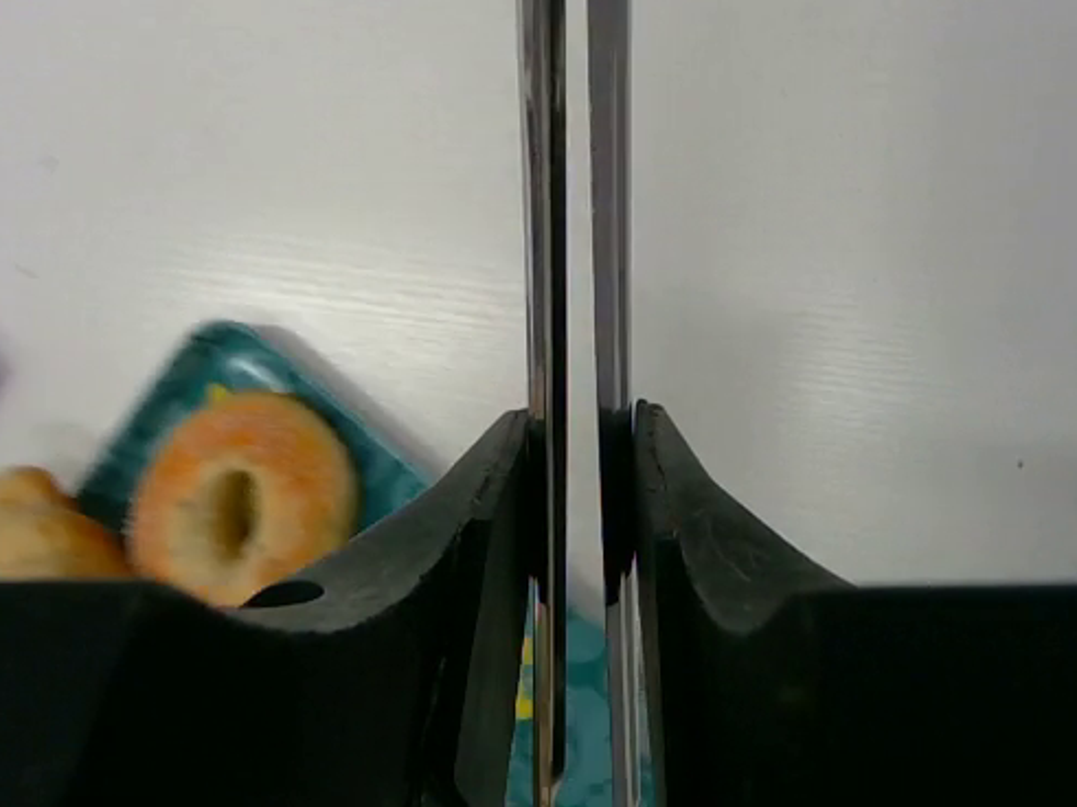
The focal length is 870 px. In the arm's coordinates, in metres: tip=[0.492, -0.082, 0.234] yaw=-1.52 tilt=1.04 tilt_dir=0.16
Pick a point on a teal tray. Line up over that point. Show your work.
Teal tray: pixel (224, 358)
Where the gripper would land: (695, 437)
Gap right in the picture ≈ -0.201 m
Gap up in the picture ≈ 0.035 m
Picture right, in the arm's axes = (cos(yaw), sin(yaw)) = (cos(-1.52), sin(-1.52)) = (0.051, -0.999)
Picture up, in the arm's axes = (-sin(yaw), cos(yaw)) = (0.999, 0.051)
Move = gap right × picture right + gap up × picture up = -0.201 × (0.051, -0.999) + 0.035 × (0.999, 0.051) = (0.025, 0.203) m
Goal = tip + move = (0.492, -0.082) + (0.025, 0.203) = (0.517, 0.121) m
Distance to move = √(0.025² + 0.203²) = 0.205 m
Lined up before moving (within 0.02 m)? 0.205 ≥ 0.02, so no
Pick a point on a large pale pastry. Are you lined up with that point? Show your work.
Large pale pastry: pixel (248, 492)
Where the gripper would land: (695, 437)
Gap right in the picture ≈ -0.171 m
Gap up in the picture ≈ -0.020 m
Picture right, in the arm's axes = (cos(yaw), sin(yaw)) = (cos(-1.52), sin(-1.52)) = (0.051, -0.999)
Picture up, in the arm's axes = (-sin(yaw), cos(yaw)) = (0.999, 0.051)
Move = gap right × picture right + gap up × picture up = -0.171 × (0.051, -0.999) + (-0.020) × (0.999, 0.051) = (-0.029, 0.170) m
Goal = tip + move = (0.492, -0.082) + (-0.029, 0.170) = (0.463, 0.088) m
Distance to move = √((-0.029)² + 0.170²) = 0.172 m
Lined up (within 0.02 m)? 0.172 ≥ 0.02, so no
